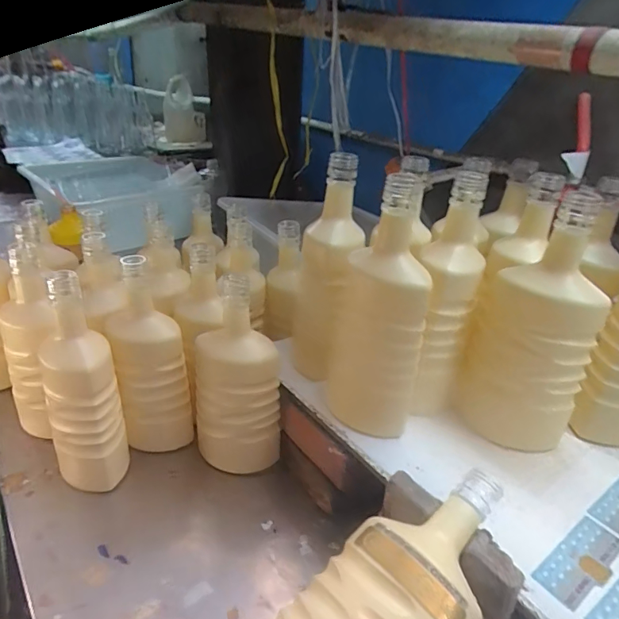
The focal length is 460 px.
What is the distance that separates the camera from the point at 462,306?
47.1 cm

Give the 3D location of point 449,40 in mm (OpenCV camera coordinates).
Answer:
(182, -350, 595)

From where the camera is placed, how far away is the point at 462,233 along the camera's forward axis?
1.616 ft

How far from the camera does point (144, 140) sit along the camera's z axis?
50.68 inches

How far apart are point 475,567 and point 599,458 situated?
0.781ft

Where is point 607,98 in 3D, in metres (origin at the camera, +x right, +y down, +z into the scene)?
(0.496, -0.351, 0.762)

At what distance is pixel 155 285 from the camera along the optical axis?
2.058 feet

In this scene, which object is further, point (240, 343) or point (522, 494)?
point (240, 343)

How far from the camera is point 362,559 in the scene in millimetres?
333

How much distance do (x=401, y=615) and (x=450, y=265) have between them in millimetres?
306

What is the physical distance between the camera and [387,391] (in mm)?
477

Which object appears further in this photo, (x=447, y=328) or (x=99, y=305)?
(x=99, y=305)

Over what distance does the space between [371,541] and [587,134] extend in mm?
781

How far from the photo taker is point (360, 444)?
476mm

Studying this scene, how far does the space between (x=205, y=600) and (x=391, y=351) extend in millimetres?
300

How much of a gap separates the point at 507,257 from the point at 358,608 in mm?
389

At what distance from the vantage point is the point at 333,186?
513 mm

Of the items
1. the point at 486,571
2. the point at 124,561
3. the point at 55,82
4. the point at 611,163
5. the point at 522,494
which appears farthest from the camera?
the point at 55,82

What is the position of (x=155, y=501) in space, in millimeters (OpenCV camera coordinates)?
(-181, 226, 541)

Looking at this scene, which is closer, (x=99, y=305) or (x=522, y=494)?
(x=522, y=494)

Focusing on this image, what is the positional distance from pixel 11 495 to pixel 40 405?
10.4cm

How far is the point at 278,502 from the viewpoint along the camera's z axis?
1.804 ft

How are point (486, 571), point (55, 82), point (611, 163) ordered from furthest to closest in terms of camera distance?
point (55, 82) > point (611, 163) > point (486, 571)
